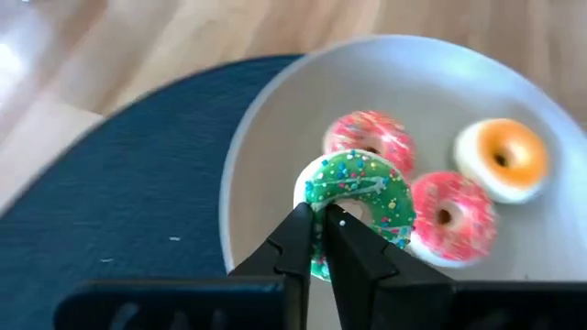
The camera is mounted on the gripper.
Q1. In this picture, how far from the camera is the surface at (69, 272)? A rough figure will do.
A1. around 14cm

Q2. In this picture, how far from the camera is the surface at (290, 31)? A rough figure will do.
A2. around 21cm

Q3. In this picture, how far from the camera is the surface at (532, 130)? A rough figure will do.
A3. around 17cm

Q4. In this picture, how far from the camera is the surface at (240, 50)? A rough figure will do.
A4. around 20cm

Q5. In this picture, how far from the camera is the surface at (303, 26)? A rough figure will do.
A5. around 22cm

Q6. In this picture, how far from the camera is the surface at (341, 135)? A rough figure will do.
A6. around 15cm

